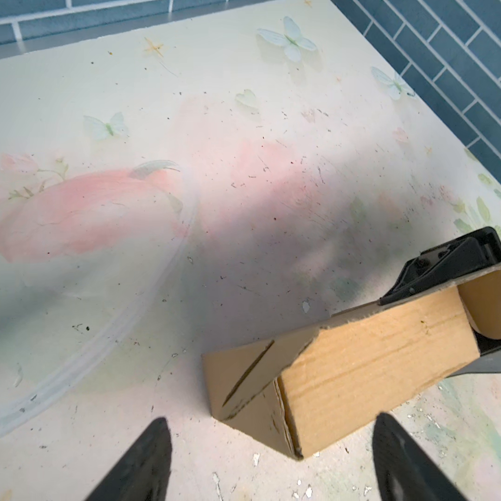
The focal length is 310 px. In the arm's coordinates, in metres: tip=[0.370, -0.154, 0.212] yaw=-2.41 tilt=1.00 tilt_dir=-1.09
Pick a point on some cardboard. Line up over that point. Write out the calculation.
Cardboard: pixel (299, 388)
Where the gripper would land: (177, 427)
Offset right in the image: about 0.035 m
Offset up in the image: about 0.015 m
Image right, in the arm's axes = (cos(yaw), sin(yaw)) = (cos(-2.41), sin(-2.41)) = (-0.744, -0.668)
Image up, in the arm's axes = (-sin(yaw), cos(yaw)) = (0.668, -0.744)
Move = offset right * image right + offset up * image up = 0.035 * (-0.744, -0.668) + 0.015 * (0.668, -0.744) = (-0.016, -0.035) m
Goal = tip + move = (0.370, -0.154) + (-0.016, -0.035) = (0.354, -0.189) m
Length of the move = sqrt((-0.016)^2 + (-0.035)^2) = 0.038 m
Already lined up (within 0.02 m)? 0.038 >= 0.02, so no
